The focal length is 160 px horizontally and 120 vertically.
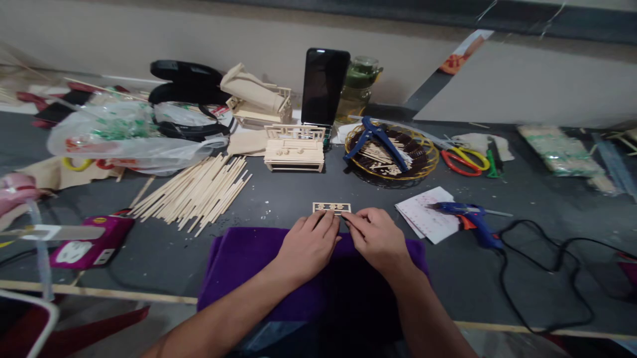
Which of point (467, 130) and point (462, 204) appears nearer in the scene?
point (462, 204)

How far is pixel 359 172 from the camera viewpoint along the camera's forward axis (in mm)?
372

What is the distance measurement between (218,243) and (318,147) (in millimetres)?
302

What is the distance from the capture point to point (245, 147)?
38.1 cm

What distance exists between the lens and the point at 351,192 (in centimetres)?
34.3

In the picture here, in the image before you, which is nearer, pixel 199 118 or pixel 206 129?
pixel 206 129

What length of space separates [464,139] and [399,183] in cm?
26.7

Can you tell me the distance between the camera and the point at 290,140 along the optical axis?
0.343m

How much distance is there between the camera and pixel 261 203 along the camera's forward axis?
32.3 cm

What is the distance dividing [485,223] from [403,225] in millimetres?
150

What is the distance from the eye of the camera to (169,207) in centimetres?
30.8

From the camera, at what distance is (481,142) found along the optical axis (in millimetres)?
418

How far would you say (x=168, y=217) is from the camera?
298 mm

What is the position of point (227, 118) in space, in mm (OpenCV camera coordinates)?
(-234, -229, 440)

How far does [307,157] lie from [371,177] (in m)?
0.163

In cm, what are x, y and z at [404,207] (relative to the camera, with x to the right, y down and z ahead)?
(19.3, 7.5, 32.5)

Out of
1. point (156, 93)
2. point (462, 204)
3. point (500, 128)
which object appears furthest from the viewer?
point (500, 128)

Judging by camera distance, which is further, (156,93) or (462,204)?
(156,93)

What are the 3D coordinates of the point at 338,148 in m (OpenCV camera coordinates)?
(0.071, -0.110, 0.407)

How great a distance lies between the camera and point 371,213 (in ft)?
0.885

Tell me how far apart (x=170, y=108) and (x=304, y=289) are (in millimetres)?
593

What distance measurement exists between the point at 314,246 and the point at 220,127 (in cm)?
38.8

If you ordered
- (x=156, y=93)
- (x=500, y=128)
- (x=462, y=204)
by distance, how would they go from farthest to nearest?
(x=500, y=128)
(x=156, y=93)
(x=462, y=204)
